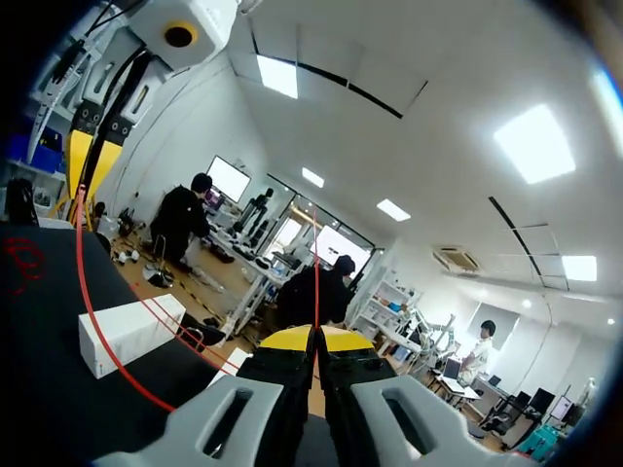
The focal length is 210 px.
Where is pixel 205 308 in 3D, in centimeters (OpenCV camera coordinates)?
(-118.6, 75.8, 187.7)

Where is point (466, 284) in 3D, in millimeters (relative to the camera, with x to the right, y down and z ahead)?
(3692, 1144, 3970)

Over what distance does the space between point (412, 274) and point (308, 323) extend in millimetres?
3936

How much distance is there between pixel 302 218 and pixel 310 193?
2.639 feet

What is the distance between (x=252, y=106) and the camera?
3.002 m

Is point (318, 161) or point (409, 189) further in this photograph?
point (318, 161)

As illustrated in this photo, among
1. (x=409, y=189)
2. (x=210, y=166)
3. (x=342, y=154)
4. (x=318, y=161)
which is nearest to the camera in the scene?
(x=210, y=166)

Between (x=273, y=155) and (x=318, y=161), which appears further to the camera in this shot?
(x=273, y=155)

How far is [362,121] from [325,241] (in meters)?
1.447

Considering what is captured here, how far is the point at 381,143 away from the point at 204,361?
2532 millimetres

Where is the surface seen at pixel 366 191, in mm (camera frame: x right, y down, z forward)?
(938, -884, 3722)

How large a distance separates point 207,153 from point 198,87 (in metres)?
1.344

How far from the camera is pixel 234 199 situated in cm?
235.0

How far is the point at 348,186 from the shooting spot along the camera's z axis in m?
4.013

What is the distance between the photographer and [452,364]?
156.3 cm

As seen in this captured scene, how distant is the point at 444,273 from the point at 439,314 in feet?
3.609

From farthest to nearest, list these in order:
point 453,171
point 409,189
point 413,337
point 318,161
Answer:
point 413,337
point 318,161
point 409,189
point 453,171

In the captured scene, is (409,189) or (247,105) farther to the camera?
(247,105)

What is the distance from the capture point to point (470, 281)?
12.158 feet

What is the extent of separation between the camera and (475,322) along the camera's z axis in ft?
13.186

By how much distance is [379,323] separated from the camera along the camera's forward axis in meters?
4.228

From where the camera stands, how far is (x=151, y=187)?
216.6cm

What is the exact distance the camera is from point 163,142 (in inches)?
75.17
